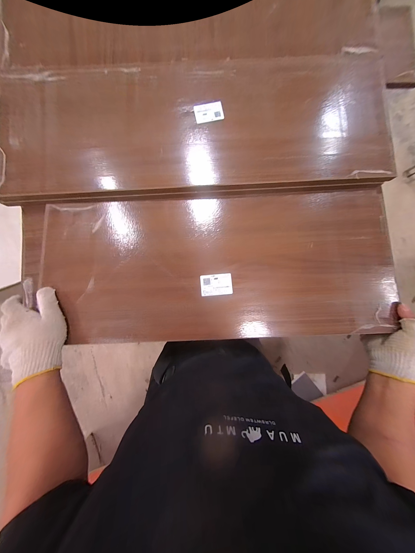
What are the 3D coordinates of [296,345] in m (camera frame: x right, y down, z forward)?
(0.581, 0.457, 1.166)

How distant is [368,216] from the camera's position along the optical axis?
1.185ft

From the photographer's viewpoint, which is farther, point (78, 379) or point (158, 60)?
point (78, 379)

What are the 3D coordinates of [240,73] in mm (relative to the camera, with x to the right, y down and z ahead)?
(71, -441, 389)

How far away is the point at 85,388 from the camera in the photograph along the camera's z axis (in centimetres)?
117.2

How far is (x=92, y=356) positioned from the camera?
1.179 metres

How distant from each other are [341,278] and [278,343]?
0.985 metres

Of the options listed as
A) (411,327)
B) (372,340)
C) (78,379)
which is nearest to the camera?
(411,327)

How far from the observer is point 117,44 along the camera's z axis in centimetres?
38.7

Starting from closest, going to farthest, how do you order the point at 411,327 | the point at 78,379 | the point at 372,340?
the point at 411,327 < the point at 372,340 < the point at 78,379

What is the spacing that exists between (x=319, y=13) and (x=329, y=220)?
462mm

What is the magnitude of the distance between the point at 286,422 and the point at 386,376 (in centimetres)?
26.9

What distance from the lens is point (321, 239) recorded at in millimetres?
359

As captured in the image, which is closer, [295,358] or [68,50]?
[68,50]

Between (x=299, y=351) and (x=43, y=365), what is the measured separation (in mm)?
1282

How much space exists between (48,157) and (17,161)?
0.197ft

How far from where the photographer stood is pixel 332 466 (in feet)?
0.576

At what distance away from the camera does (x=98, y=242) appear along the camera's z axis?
35.7cm

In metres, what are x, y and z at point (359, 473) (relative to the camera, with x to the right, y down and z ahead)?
(0.154, 0.201, 0.180)

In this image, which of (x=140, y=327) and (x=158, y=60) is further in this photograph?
(x=158, y=60)

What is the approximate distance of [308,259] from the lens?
355 millimetres

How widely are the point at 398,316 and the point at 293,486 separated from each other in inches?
13.87

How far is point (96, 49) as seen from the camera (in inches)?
15.22
